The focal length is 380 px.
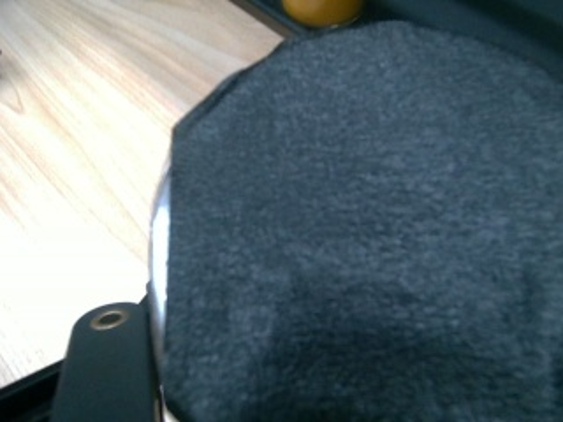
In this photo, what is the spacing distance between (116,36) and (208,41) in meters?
0.063

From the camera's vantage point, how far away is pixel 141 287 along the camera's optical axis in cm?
19.4

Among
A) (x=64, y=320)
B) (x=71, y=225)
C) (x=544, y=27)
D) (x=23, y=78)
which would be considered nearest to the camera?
(x=64, y=320)

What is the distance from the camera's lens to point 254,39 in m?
0.259

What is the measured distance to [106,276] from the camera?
0.198 metres

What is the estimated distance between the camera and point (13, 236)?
0.211 m

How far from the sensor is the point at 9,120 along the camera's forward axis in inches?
9.60

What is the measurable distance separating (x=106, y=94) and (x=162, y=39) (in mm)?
54

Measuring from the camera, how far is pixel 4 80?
257mm

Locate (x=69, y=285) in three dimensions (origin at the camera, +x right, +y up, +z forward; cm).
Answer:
(-10.3, -3.7, 19.7)

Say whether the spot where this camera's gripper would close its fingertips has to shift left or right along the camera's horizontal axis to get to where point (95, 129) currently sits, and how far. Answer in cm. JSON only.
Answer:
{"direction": "left", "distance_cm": 12.8}

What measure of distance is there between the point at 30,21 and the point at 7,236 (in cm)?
16.2

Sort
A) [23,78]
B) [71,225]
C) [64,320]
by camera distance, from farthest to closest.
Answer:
[23,78] → [71,225] → [64,320]

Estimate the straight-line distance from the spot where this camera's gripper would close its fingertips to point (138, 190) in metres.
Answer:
0.145

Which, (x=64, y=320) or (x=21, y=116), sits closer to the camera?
(x=64, y=320)

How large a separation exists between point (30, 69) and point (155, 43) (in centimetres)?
8.0

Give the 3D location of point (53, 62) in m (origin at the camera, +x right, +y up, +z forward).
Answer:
(-0.147, 0.097, 0.262)

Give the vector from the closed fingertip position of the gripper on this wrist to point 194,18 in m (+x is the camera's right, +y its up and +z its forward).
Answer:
(-0.079, 0.141, 0.160)

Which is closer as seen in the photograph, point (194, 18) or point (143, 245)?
point (143, 245)

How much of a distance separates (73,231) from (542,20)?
31.4 centimetres

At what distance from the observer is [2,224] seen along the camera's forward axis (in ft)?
0.704

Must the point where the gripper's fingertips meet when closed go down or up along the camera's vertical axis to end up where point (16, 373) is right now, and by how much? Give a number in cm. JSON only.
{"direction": "down", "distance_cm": 6.6}

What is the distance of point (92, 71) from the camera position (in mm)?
257

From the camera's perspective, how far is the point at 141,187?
218mm

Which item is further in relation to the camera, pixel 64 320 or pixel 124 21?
pixel 124 21

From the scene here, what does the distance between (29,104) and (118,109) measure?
56 millimetres

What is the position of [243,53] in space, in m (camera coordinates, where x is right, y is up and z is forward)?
(-0.024, 0.104, 0.255)
